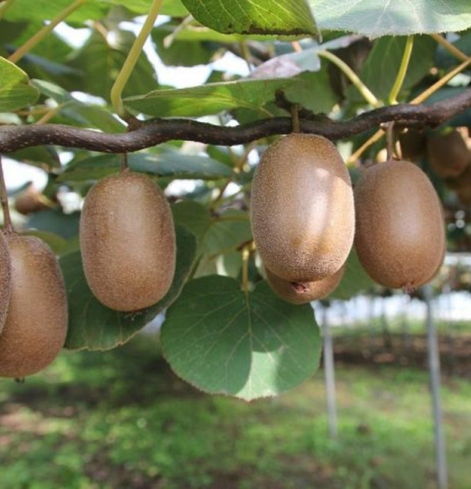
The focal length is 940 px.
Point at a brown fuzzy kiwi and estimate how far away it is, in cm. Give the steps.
Location: (302, 209)
Endpoints: (300, 135), (305, 280)
Size in the image = √((305 − 300)² + (280 − 135)²) = 145 px
Physical size ≈ 6.6 cm
Distance = focal length × physical size ÷ size in the image = 940 × 6.6 ÷ 145 = 42.8 cm
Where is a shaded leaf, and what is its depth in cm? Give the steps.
Location: (207, 98)
Endpoints: (126, 106), (291, 82)
Size in the image = √((291 − 126)² + (106 − 82)²) = 167 px
Physical size ≈ 8.2 cm
Distance = focal length × physical size ÷ size in the image = 940 × 8.2 ÷ 167 = 46.2 cm
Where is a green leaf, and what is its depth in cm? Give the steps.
Location: (146, 166)
Endpoints: (64, 168), (229, 168)
Size in the image = 229 − 64 = 165 px
Physical size ≈ 9.8 cm
Distance = focal length × physical size ÷ size in the image = 940 × 9.8 ÷ 165 = 55.8 cm
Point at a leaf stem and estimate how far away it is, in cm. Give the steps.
Location: (401, 70)
Endpoints: (391, 104), (412, 36)
Size in the image = √((412 − 391)² + (104 − 36)²) = 71 px
Physical size ≈ 3.7 cm
Distance = focal length × physical size ÷ size in the image = 940 × 3.7 ÷ 71 = 49.0 cm
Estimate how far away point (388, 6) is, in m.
0.427
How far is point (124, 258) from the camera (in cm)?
43.5
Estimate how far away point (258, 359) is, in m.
0.509
